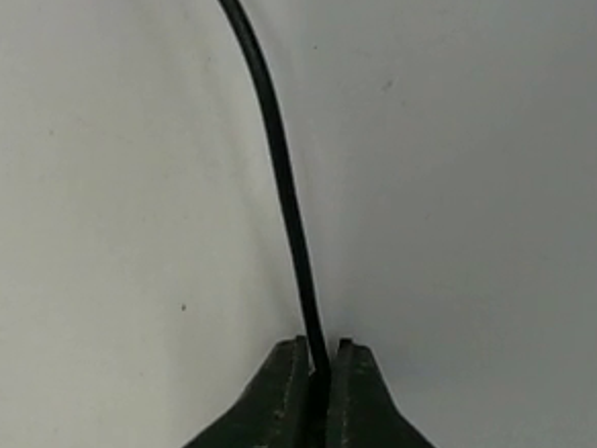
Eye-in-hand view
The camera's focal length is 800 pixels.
depth of the spot at pixel (117, 269):
15.3 centimeters
the spot at pixel (197, 328) to the spot at pixel (546, 363) straight line:
6.6 centimeters
the spot at pixel (82, 150) ↔ the spot at pixel (117, 269) distance:
2.3 centimeters
